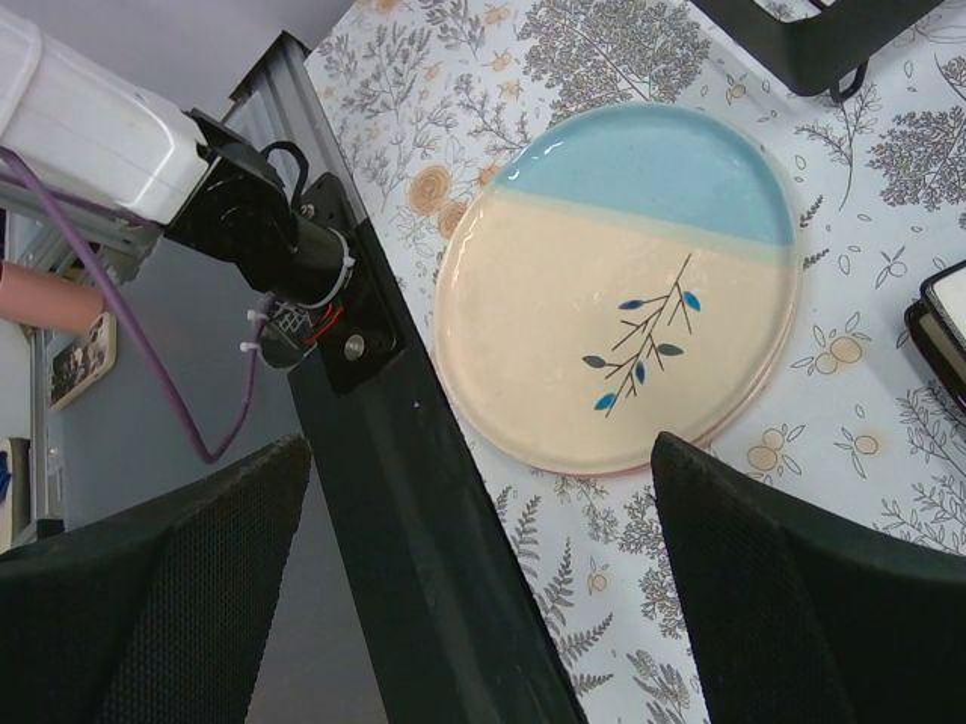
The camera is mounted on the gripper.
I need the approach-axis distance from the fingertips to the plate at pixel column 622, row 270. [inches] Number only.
6.4
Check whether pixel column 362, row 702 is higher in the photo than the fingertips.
no
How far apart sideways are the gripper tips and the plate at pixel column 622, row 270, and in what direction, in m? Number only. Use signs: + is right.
0.075
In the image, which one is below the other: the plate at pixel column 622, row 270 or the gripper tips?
the gripper tips
